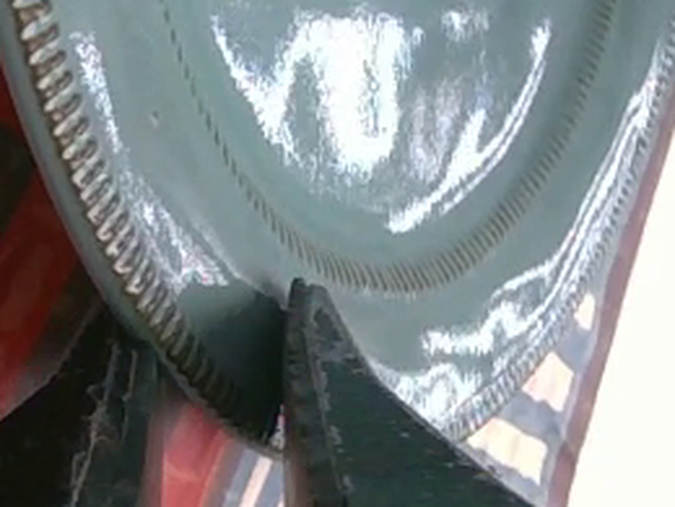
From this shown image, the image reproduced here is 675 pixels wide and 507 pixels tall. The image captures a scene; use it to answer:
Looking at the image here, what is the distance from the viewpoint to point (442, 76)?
0.658 feet

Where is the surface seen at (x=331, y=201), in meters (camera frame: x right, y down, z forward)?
(-0.001, -0.009, 0.179)

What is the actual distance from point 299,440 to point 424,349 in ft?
0.341

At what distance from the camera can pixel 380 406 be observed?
0.101 m

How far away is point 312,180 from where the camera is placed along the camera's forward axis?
17.4 cm

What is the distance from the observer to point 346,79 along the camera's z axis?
0.179 meters

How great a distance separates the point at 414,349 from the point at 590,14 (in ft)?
0.284

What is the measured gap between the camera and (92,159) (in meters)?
0.116

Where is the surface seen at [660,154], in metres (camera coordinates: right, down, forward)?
(0.089, -0.028, 0.316)

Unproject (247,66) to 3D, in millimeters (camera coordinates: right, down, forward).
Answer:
(-12, -27, 159)

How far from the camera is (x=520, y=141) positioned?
8.69 inches

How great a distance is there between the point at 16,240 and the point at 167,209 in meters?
0.027

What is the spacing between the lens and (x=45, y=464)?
8.5 centimetres

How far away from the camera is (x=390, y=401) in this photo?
0.334ft

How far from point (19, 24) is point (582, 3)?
0.500 ft

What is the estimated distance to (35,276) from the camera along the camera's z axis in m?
0.151
